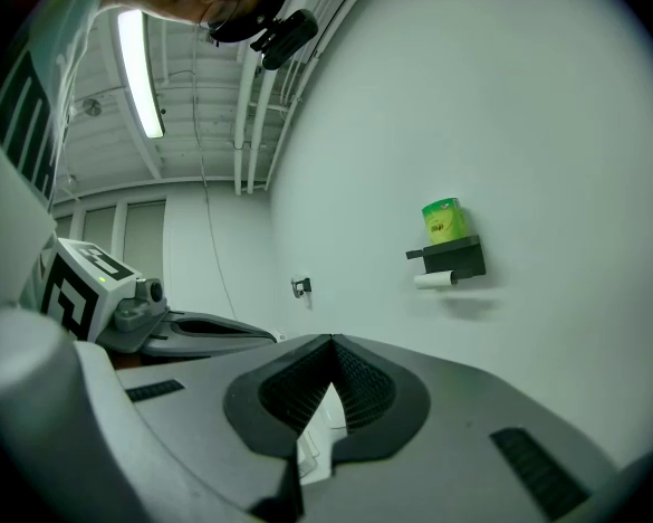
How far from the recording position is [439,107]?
0.301 meters

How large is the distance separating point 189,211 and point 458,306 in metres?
2.721

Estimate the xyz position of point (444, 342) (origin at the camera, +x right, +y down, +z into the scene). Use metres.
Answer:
(0.342, 0.241, 0.409)

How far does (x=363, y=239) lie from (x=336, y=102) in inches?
29.98

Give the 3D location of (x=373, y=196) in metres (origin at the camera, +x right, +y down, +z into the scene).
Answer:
(0.177, -0.246, 0.597)

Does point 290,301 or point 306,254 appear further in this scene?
point 290,301

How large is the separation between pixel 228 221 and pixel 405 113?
2262 mm

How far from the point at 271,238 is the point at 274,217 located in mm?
299

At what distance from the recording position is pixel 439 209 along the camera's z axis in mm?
316

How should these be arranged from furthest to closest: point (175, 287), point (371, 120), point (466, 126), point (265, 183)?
point (265, 183) → point (175, 287) → point (371, 120) → point (466, 126)

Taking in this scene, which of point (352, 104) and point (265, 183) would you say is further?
point (265, 183)

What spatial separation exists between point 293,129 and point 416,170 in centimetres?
137.3

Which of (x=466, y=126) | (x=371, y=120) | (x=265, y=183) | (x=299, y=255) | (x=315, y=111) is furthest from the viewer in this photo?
(x=265, y=183)

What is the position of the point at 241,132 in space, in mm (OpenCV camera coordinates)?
(-785, -1163, 1212)

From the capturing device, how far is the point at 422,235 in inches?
17.68

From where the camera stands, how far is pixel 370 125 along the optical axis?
537 mm

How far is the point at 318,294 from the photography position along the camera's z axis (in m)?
1.139

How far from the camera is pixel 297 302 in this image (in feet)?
5.157

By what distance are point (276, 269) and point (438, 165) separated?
6.838 feet

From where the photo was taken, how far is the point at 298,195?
1263 mm

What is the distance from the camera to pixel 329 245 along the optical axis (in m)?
0.931

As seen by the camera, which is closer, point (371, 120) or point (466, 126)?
point (466, 126)

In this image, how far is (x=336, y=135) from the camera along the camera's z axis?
2.423 ft
